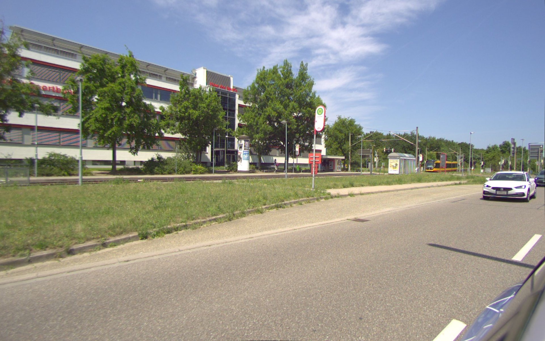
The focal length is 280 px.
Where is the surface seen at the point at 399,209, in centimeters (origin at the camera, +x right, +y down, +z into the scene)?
(482, 151, 1036)

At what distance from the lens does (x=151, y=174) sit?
82.4 feet

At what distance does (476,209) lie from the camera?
10.7m

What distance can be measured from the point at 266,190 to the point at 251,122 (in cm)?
2503

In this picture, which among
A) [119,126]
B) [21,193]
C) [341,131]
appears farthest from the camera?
[341,131]

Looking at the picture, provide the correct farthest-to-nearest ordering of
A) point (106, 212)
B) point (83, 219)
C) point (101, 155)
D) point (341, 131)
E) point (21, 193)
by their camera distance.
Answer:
point (341, 131) → point (101, 155) → point (21, 193) → point (106, 212) → point (83, 219)

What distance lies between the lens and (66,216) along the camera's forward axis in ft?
19.5

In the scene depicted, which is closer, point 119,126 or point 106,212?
point 106,212

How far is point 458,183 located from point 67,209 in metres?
27.7

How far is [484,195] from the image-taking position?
16106 mm

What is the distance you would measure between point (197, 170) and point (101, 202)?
2016cm

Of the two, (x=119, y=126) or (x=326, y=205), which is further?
(x=119, y=126)

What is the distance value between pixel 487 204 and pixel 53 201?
15768mm

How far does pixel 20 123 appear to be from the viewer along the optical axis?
27.5 meters

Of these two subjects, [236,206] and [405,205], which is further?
[405,205]

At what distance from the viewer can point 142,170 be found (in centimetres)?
2513

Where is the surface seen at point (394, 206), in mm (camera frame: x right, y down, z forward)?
(4974, 1492, 11117)

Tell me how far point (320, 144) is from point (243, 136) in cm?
3685

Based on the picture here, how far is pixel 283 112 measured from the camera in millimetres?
37113

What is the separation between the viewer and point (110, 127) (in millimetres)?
22301

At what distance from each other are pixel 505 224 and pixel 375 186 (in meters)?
10.3

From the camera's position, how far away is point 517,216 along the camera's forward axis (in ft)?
29.6

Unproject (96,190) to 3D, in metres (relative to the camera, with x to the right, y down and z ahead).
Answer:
(-6.19, 0.80, 10.14)
